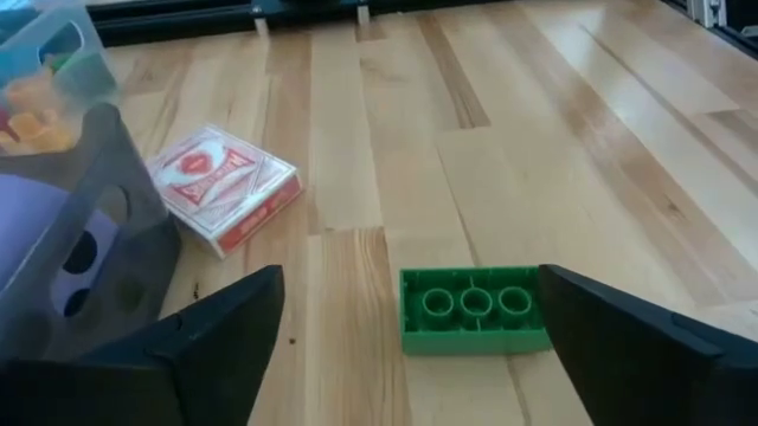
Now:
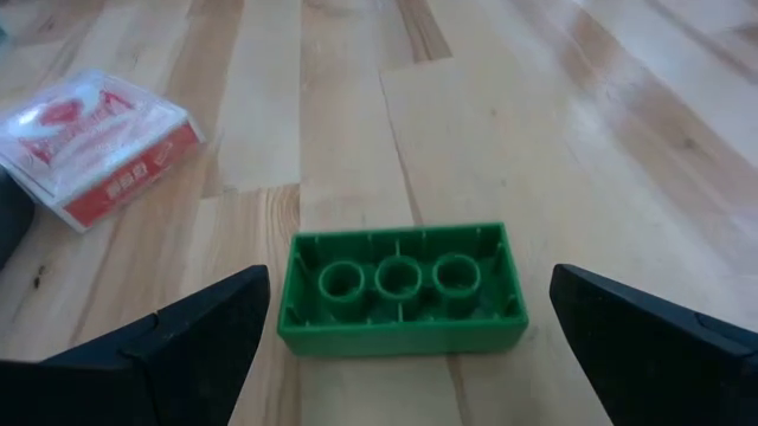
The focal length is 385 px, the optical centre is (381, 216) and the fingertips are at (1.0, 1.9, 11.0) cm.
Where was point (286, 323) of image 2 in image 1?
[404, 330]
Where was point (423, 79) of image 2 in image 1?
[469, 143]
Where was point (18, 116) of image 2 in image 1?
[162, 165]
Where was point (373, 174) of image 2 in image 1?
[438, 221]
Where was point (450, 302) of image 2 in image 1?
[511, 319]
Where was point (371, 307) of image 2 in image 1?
[456, 320]
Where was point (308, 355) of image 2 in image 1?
[413, 352]
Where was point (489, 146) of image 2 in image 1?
[524, 202]
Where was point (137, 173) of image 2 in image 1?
[260, 215]
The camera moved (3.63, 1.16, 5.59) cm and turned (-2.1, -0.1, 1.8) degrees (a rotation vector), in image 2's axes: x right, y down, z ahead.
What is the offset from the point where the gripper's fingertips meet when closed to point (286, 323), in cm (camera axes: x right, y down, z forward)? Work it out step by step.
Same point in image 1: (404, 330)
Lens distortion: small
Corrected for the turn = (404, 330) rotated by (2.1, 0.1, -1.8) degrees = (408, 314)
Disparity in x = 408 - 286 = 122 px
Pixels from centre = 408 - 381 = 27 px
Depth = (focal length * move right - pixels from centre * move ahead) / disparity = (385 * 3.63 - 27 * 5.59) / 122 = (1397.55 - 150.93) / 122 = 1246.62 / 122 = 10.2 cm
Right of the camera = (x - centre x) * depth / focal length = (286 - 381) * 10.2 / 385 = -2.5 cm
Down from the camera = (y - centre y) * depth / focal length = (323 - 216) * 10.2 / 385 = 2.8 cm
Offset = (right, down, depth) - fingertips = (-2.5, 2.8, 10.2) - (1.0, 1.9, 11.0) = (-3.5, 0.9, -0.8) cm
Is that point where the fingertips would close? maybe
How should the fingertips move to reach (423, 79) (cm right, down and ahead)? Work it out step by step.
Same point in image 1: (469, 143)
Lens distortion: small
Corrected for the turn = (469, 143) rotated by (2.1, 0.1, -1.8) degrees = (468, 125)
Disparity in y = 125 - 79 = 46 px
Pixels from centre = 125 - 216 = -91 px
Depth = (focal length * move down - pixels from centre * move ahead) / disparity = (385 * 1.16 - (-91) * 5.59) / 46 = (446.6 - (-508.69)) / 46 = 955.29 / 46 = 20.8 cm
Right of the camera = (x - centre x) * depth / focal length = (423 - 381) * 20.8 / 385 = 2.3 cm
Down from the camera = (y - centre y) * depth / focal length = (79 - 216) * 20.8 / 385 = -7.4 cm
Offset = (right, down, depth) - fingertips = (2.3, -7.4, 20.8) - (1.0, 1.9, 11.0) = (1.3, -9.3, 9.8) cm
Is that point where the fingertips would close? no
